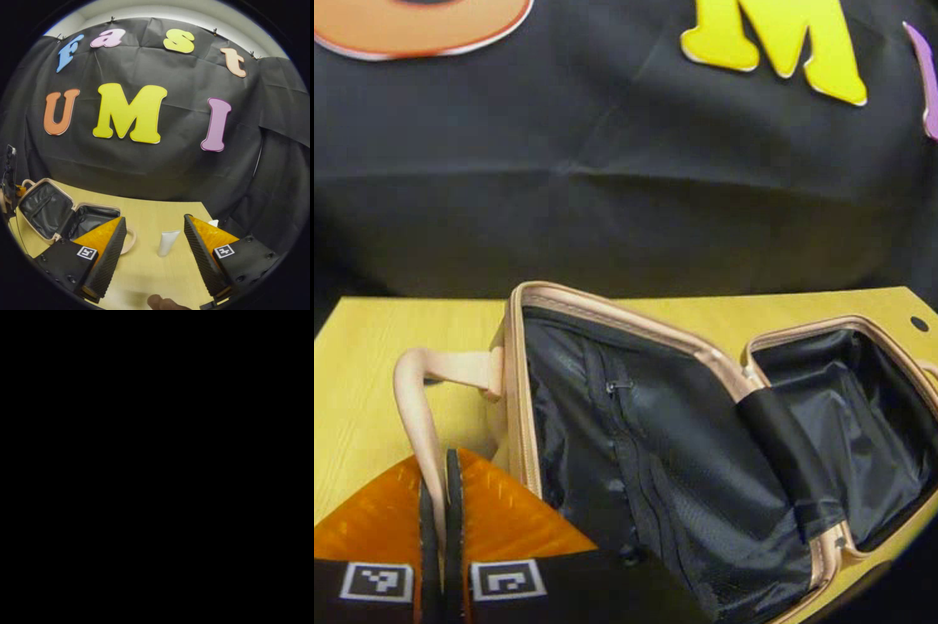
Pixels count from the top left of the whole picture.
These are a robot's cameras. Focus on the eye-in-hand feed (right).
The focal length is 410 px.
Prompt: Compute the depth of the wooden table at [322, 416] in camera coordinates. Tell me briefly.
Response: I'd estimate 9.3 inches.

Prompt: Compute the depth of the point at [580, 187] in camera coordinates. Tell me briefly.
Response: I'd estimate 15.6 inches.

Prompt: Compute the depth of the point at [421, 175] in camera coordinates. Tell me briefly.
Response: I'd estimate 13.1 inches.

